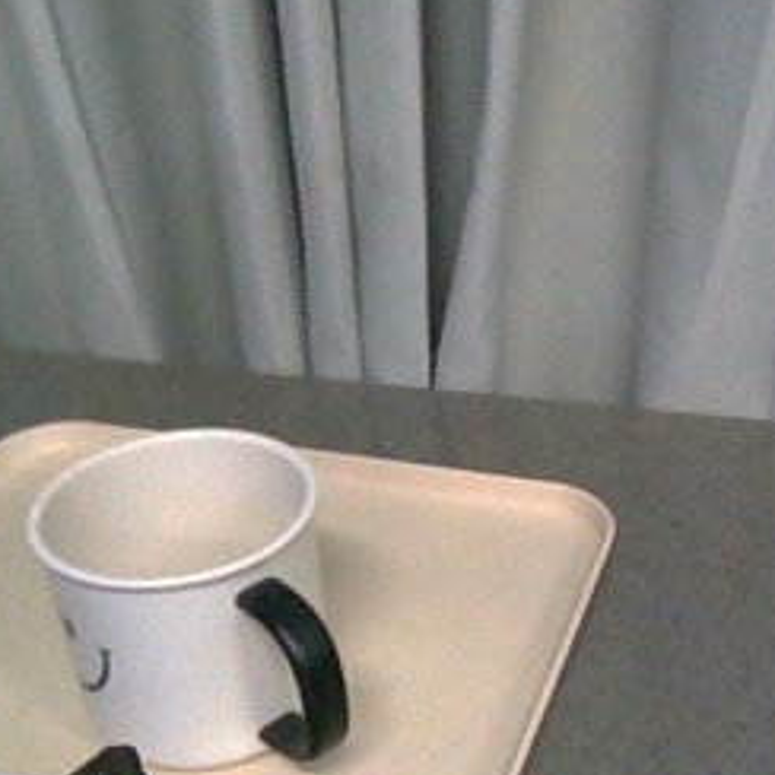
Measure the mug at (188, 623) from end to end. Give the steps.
Physical size ~ 12.2 cm
Opposite edges: (161, 436), (209, 766)
Apparent size = sqrt((209 - 161)**2 + (766 - 436)**2) = 333 px
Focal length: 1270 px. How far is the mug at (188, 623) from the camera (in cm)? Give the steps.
Distance from the camera = focal length * physical size / apparent size = 1270 * 12.2 / 333 = 46.5 cm
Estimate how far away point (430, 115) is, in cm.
61.7
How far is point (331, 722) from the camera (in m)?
0.411
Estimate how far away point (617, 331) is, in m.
0.667
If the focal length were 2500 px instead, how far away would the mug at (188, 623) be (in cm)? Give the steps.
Distance from the camera = focal length * physical size / apparent size = 2500 * 12.2 / 333 = 91.6 cm
